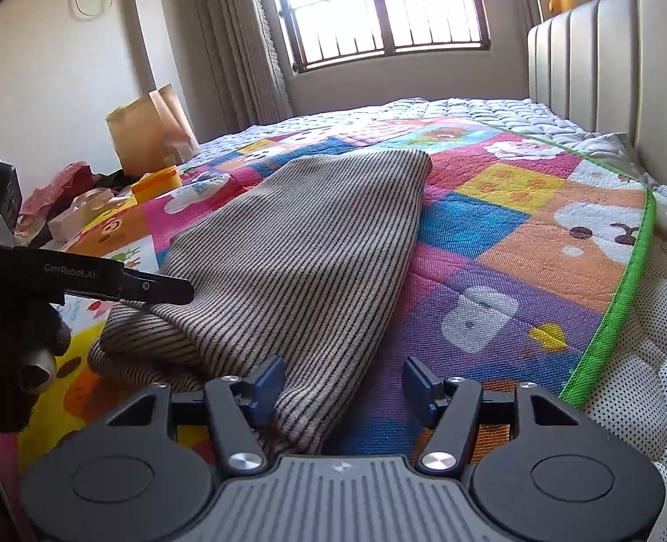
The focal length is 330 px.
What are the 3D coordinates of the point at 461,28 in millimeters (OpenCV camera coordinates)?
(834, -1636, 1630)

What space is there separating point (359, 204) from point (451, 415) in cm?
20.4

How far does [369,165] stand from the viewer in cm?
30.1

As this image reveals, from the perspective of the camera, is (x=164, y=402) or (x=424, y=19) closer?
(x=164, y=402)

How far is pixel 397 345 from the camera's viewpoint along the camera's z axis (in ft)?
0.56

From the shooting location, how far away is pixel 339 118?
107.1cm

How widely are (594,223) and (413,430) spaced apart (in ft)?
0.78

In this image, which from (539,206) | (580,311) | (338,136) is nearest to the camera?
(580,311)

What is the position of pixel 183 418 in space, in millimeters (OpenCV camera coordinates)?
(-43, 42, 80)

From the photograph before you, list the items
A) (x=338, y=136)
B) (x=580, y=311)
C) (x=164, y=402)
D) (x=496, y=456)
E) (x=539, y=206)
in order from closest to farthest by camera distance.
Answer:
(x=496, y=456) < (x=164, y=402) < (x=580, y=311) < (x=539, y=206) < (x=338, y=136)

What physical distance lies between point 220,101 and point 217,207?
232.6 centimetres

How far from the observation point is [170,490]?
42mm

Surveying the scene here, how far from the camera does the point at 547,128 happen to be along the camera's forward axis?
52.8cm

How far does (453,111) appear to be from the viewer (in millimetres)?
844

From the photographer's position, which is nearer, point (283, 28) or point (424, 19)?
point (424, 19)

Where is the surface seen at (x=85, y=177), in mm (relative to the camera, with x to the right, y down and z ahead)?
(-1106, -432, 1115)

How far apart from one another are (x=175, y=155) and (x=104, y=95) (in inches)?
36.09

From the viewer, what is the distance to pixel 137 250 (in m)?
0.40

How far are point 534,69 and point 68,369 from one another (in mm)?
1444

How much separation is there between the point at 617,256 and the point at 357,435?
219 mm

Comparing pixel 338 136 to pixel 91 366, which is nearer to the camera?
pixel 91 366

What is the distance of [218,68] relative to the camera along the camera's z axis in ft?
6.98

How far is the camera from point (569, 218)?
23.4 centimetres
